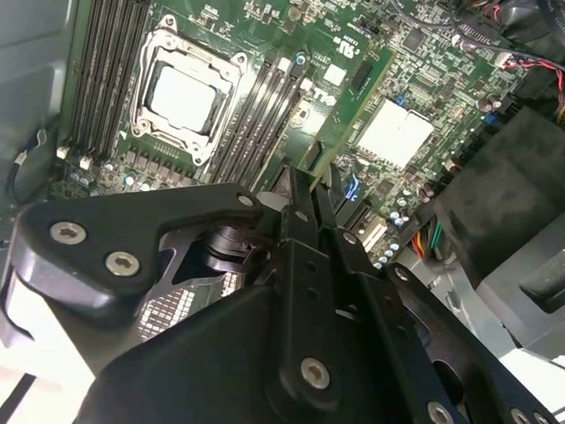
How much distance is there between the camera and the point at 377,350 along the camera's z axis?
83mm

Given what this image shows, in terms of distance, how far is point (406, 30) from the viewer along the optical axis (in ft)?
0.833

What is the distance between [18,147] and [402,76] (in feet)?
0.962

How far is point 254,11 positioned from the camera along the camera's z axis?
0.831 feet

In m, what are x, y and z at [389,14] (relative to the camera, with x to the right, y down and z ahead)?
(0.073, -0.134, 0.250)

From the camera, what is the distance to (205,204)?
106 millimetres

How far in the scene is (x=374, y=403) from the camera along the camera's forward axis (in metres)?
0.073

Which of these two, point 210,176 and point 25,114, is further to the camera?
point 210,176

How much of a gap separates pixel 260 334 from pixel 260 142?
0.797ft

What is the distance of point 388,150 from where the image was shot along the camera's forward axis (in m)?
0.294

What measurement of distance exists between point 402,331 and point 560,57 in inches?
10.32

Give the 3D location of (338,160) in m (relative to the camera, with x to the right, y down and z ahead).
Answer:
(0.047, -0.043, 0.312)

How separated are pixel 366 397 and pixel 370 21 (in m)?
0.248

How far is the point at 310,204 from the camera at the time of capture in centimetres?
14.7

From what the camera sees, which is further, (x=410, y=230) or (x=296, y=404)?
(x=410, y=230)

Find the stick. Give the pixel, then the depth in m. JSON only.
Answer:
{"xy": [349, 113], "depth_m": 0.289}

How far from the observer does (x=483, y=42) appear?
25.1 cm

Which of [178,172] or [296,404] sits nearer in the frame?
[296,404]
